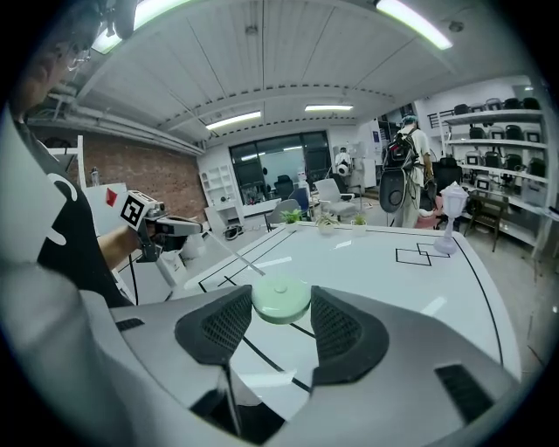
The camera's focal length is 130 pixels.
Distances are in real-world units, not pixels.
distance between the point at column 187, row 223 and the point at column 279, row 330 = 30.1 cm
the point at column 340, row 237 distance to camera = 47.4 cm
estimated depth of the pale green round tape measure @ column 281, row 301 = 9.3 cm
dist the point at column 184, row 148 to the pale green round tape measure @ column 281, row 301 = 429.7 cm
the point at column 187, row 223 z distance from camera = 27.1 cm
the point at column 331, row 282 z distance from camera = 28.8 cm
